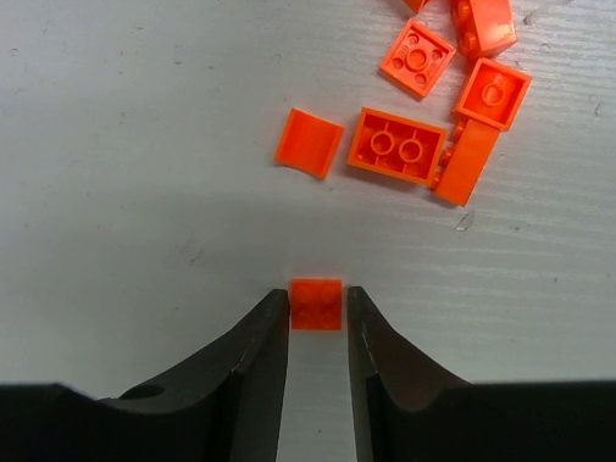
Tell me the distance between the camera and the small orange brick at 317,304. 15.1 centimetres
The small orange brick at 317,304 to the surface at 49,56, how far? 11.1 centimetres
What distance separates the surface at 395,206 from the camera? 14.6 centimetres
Checking: how far is the surface at 322,50 from my camera right now? 14.1 centimetres
Could you estimate how far the surface at 356,255 is from the camera? 15.0 centimetres
What distance is the surface at 570,72 from the camera at? 13.5 centimetres
how far is it the surface at 395,206 to the surface at 570,72 6.3 centimetres
Camera distance of the surface at 49,56? 15.0 centimetres
